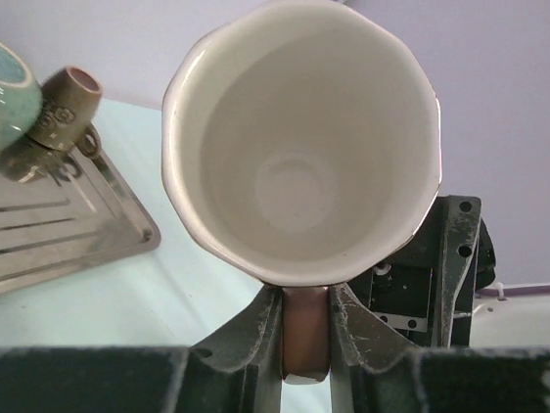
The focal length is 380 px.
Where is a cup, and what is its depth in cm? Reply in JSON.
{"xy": [301, 163], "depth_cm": 14.3}
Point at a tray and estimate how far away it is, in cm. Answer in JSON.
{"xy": [70, 217], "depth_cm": 41.3}
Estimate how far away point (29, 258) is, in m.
0.347
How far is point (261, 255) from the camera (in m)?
0.117
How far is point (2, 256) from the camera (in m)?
0.330
